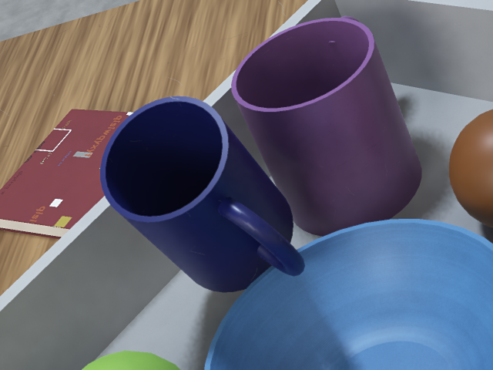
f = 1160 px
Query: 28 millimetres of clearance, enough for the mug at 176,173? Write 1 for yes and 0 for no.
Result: 0
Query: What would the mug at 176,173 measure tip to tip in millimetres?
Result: 112
